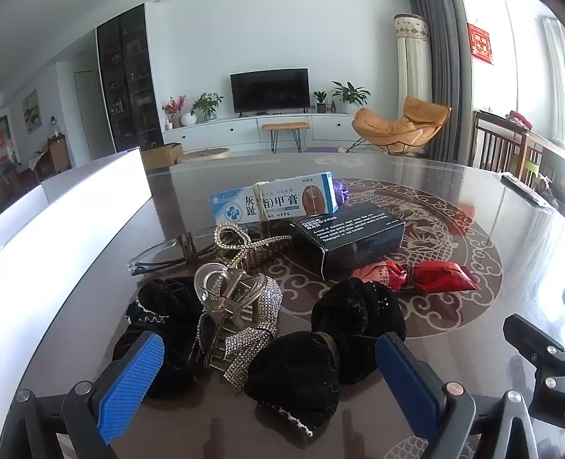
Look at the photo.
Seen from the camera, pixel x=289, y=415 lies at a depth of 9.3cm.
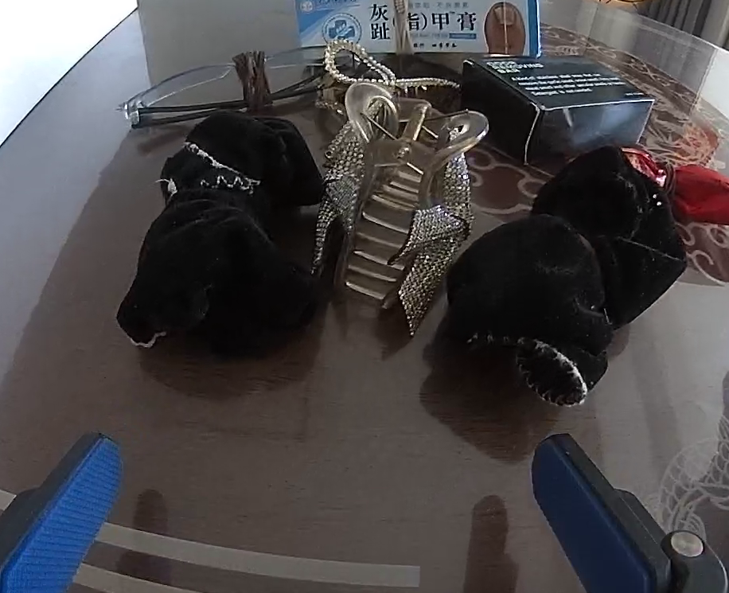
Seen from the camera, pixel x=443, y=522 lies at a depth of 12.0cm.
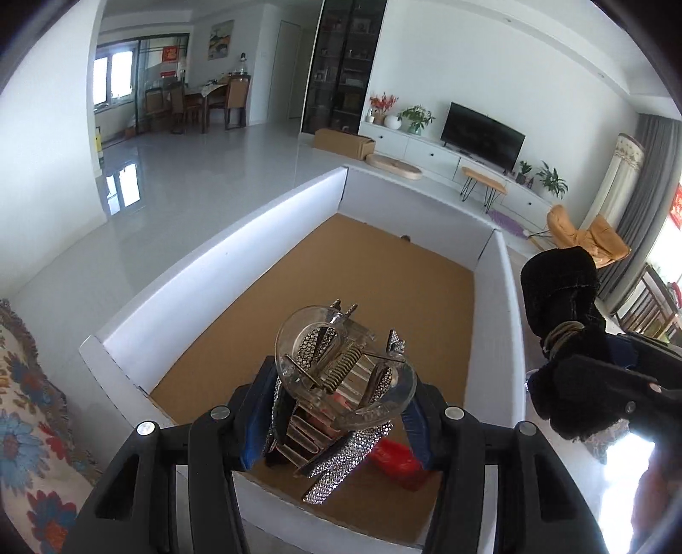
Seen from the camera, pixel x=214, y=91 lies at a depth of 276.9cm.
